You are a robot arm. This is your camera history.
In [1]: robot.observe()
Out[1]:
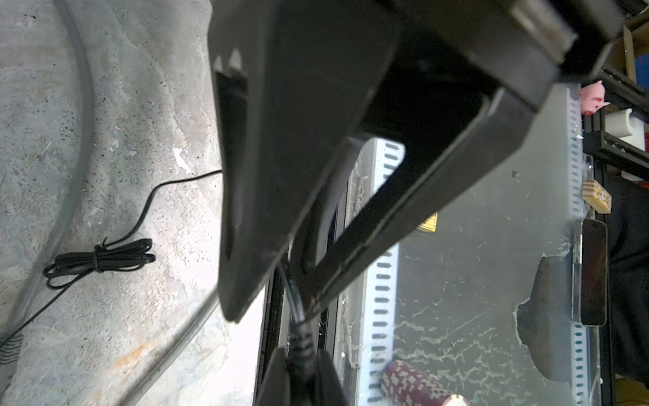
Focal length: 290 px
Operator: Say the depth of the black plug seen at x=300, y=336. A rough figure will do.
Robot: 78 millimeters
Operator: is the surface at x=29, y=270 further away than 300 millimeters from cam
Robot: no
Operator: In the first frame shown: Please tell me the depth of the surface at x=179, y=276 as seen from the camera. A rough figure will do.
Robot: 223 millimeters
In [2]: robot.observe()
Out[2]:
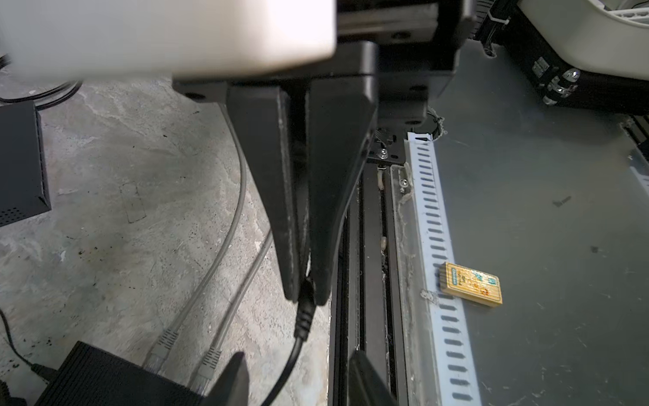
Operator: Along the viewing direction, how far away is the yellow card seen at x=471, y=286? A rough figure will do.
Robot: 335 millimeters
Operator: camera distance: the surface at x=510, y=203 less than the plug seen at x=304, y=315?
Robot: no
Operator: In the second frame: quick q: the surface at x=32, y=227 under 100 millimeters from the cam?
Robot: no
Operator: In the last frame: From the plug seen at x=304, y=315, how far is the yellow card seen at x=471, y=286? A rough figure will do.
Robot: 278 millimeters
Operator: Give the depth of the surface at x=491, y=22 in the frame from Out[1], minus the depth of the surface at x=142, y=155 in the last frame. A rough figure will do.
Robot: -310 millimeters
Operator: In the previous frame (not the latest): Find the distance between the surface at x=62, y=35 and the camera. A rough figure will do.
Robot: 194 millimeters
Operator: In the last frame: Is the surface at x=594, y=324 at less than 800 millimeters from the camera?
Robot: yes
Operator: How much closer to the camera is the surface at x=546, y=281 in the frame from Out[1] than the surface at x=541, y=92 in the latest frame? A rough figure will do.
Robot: 129 millimeters
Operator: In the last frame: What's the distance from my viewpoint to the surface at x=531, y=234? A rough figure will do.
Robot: 411 millimeters
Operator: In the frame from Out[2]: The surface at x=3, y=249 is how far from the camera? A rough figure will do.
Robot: 274 millimeters
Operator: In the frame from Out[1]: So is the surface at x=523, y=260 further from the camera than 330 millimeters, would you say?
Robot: yes
